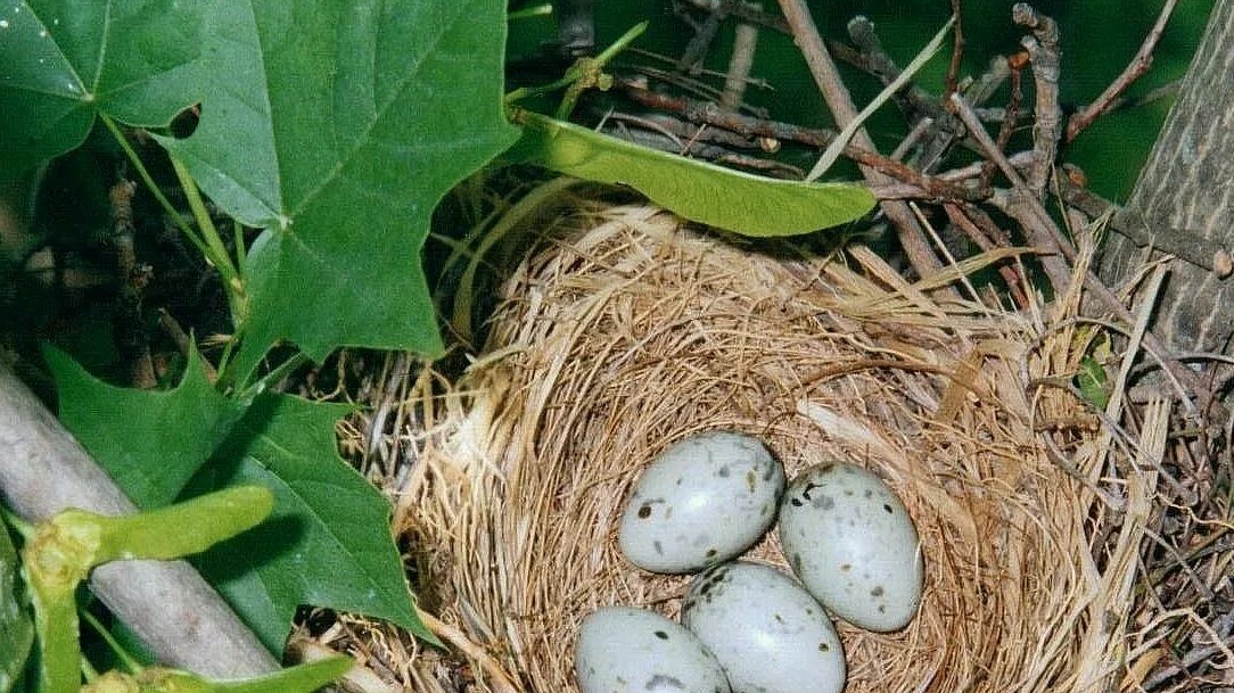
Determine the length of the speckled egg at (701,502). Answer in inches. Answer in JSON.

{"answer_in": 1.0}

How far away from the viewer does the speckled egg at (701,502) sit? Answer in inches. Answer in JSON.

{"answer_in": 9.8}

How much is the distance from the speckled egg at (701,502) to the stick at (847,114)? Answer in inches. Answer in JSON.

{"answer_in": 2.4}

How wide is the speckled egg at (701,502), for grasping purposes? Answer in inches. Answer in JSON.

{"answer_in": 0.7}

